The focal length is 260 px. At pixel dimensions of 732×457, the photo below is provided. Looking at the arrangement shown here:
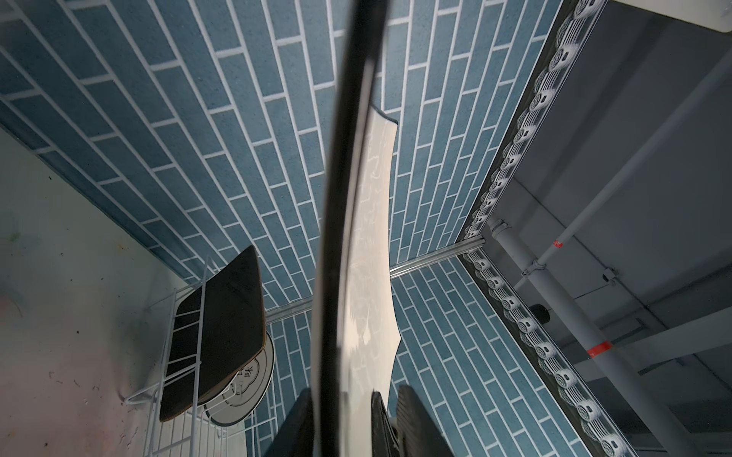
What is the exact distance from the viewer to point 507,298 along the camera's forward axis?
0.894 meters

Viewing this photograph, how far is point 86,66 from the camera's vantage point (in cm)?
30.9

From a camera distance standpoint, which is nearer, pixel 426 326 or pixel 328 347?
pixel 328 347

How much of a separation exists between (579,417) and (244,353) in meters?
0.886

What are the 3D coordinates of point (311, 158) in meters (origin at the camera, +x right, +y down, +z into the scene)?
(-0.089, -0.166, 0.504)

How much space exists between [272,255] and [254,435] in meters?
0.464

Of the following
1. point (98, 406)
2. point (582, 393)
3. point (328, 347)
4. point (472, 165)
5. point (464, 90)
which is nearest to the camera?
point (328, 347)

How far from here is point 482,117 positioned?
565mm

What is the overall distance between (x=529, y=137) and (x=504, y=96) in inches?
7.62

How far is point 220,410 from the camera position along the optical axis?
19.10 inches

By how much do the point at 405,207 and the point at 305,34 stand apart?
1.479 feet

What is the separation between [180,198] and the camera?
473 millimetres

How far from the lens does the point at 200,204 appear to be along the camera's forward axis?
0.494 m

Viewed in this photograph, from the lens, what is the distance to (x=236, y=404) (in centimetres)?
48.0

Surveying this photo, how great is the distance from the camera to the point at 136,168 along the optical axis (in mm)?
409

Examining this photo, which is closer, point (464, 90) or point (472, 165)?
point (464, 90)

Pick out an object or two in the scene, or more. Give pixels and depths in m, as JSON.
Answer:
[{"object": "round plate", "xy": [254, 380], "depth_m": 0.488}]

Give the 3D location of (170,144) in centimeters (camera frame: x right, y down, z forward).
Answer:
(-28.9, -15.5, 40.1)
